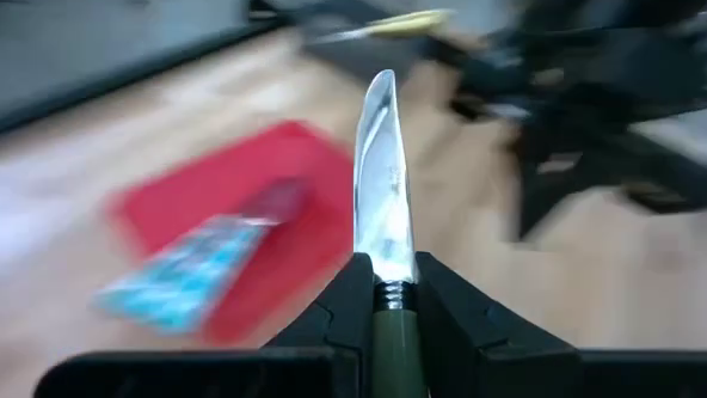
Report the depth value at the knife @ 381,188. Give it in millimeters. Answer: 111 mm
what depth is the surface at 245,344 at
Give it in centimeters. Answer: 28.5 cm
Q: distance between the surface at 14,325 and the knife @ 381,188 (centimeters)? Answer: 29.7 cm
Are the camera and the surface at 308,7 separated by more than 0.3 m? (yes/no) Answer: yes
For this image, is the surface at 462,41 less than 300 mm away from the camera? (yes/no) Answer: no
